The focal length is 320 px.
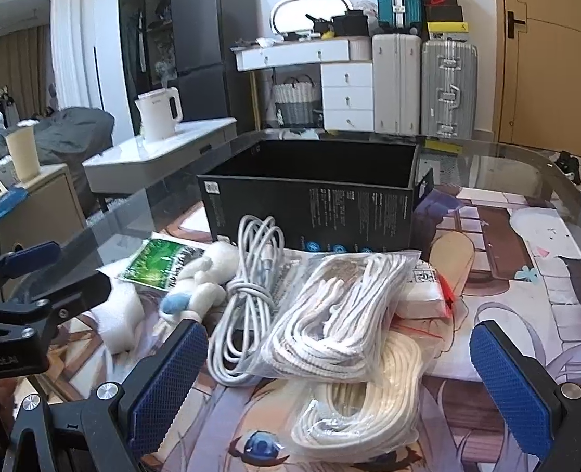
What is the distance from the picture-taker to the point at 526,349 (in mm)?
154

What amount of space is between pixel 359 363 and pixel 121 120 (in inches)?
138.55

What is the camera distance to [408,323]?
0.193m

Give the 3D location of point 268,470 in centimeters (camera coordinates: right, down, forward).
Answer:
(-1.5, 11.3, 12.4)

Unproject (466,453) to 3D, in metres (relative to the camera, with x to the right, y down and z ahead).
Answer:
(0.081, 0.108, 0.112)

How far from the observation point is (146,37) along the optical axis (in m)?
2.313

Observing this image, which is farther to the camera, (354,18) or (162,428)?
(354,18)

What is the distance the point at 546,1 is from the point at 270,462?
9.103 feet

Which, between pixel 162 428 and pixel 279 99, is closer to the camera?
pixel 162 428

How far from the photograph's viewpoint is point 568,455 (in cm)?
3.2

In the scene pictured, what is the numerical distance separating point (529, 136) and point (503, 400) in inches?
103.79

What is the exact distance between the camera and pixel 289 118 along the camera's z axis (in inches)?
88.96

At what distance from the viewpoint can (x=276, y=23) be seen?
2.151 meters

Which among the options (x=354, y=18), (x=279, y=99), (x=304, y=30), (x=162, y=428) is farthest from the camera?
(x=279, y=99)

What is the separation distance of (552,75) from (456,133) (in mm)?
1049

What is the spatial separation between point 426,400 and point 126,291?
0.219 meters

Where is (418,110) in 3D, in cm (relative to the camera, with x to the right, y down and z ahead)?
(77.4, -79.0, 176.5)

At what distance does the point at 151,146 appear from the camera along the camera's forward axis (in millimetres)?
1242

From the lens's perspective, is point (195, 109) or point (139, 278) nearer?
point (139, 278)

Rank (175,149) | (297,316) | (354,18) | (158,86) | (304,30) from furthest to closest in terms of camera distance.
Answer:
(158,86) > (304,30) > (354,18) > (175,149) > (297,316)

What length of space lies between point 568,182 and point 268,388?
540 millimetres

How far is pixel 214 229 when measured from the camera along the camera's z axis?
0.292m

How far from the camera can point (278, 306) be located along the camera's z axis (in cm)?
21.6
